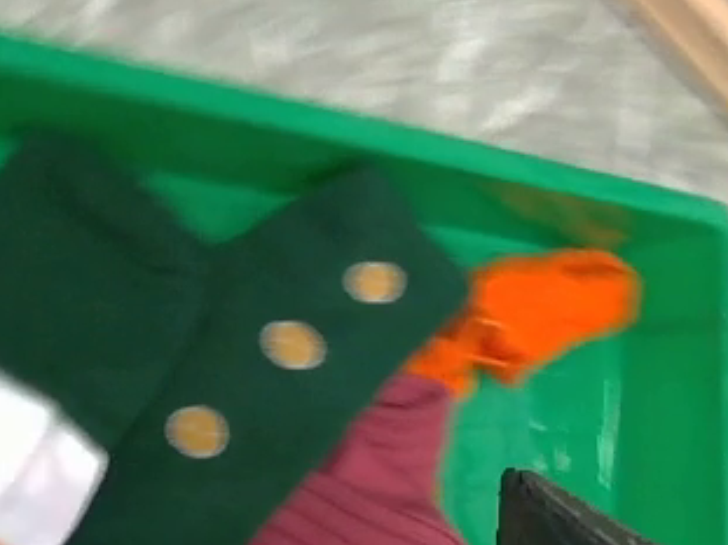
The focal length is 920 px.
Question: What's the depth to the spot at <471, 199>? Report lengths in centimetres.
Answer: 36.1 centimetres

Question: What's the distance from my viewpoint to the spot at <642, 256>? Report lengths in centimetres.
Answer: 42.5 centimetres

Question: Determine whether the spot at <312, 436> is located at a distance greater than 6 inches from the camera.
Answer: Yep

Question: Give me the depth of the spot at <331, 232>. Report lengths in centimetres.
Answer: 32.4 centimetres

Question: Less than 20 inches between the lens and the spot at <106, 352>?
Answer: Yep

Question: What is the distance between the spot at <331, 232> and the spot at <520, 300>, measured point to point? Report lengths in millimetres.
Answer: 97 millimetres

